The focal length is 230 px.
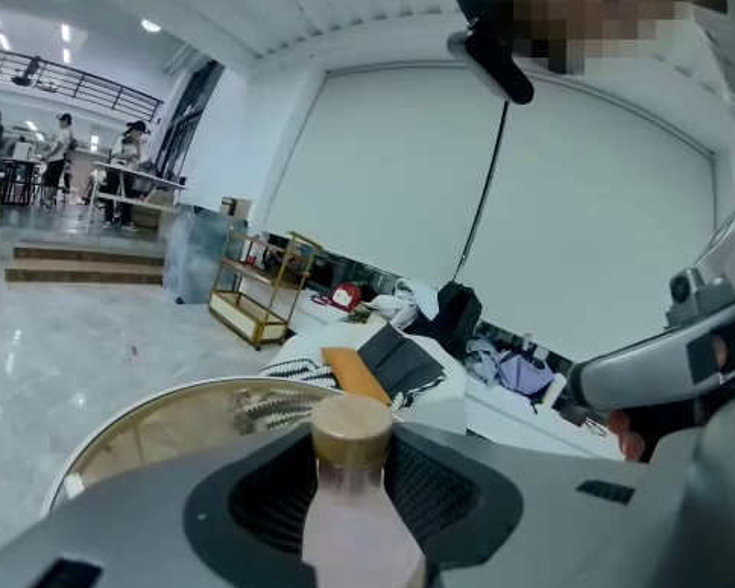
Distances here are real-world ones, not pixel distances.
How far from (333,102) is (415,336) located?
216.0 cm

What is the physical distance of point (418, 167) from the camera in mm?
1506

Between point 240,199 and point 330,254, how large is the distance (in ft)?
3.50

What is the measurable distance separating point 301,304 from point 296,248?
578 millimetres

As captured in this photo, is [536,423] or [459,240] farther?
[459,240]

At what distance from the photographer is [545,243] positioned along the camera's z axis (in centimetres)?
118.4

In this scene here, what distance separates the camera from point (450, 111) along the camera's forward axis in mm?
1410

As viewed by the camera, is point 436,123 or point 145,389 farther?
point 436,123

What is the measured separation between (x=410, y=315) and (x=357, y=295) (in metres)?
0.48

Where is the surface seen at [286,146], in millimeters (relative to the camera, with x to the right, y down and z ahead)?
(-719, -1377, 1855)

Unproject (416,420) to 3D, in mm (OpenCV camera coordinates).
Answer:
(184, 448, 746)

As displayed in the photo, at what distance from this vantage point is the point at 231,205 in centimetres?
183.6

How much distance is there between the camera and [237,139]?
204.3 cm

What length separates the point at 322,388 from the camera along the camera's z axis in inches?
18.97

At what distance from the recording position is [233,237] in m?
1.71

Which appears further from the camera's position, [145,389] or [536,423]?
[536,423]

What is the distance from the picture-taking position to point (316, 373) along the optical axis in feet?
3.11

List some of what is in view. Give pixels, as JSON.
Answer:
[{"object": "container", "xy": [351, 535]}, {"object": "round light brown lid", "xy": [354, 435]}, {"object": "round table", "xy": [119, 426]}]
